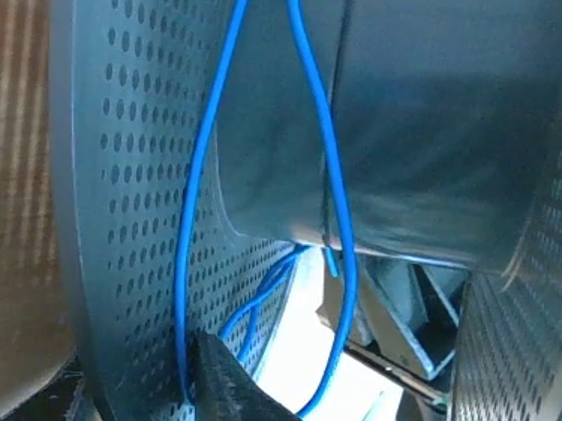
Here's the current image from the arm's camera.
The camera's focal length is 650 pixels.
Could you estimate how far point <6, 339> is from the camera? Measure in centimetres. around 11.6 centimetres
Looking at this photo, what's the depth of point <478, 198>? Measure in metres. around 0.142 metres
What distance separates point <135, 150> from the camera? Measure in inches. around 4.2 inches
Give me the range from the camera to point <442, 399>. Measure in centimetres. around 25.4 centimetres
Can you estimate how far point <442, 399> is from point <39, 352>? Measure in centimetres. around 17.4 centimetres
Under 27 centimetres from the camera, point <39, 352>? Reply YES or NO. YES
